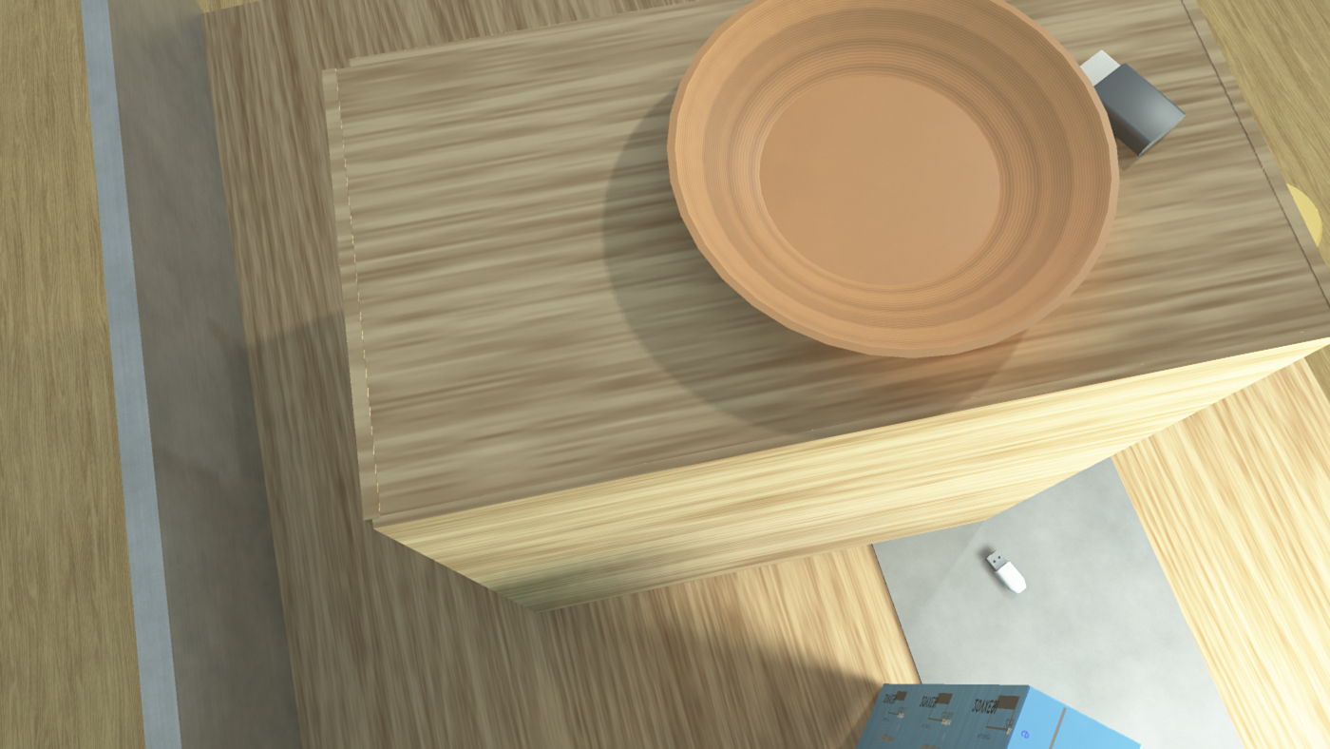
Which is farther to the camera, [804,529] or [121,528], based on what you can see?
[121,528]

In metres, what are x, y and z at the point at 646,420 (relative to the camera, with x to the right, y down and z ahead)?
(-0.007, 0.017, 0.328)

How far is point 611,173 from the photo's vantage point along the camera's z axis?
14.23 inches

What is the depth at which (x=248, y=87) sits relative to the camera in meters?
0.871

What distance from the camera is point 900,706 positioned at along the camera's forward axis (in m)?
0.608

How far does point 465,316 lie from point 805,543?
1.182 ft

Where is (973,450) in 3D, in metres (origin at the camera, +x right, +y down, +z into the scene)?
(0.142, 0.035, 0.410)

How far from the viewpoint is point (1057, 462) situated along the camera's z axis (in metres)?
0.502

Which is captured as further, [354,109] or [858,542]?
[858,542]

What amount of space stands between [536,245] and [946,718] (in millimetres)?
353

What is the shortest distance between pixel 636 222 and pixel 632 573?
11.89 inches

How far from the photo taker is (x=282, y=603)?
0.712 meters

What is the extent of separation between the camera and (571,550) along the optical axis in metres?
0.449

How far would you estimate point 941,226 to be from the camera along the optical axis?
0.348m

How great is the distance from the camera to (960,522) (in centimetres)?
70.5

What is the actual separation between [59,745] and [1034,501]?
4.699 feet

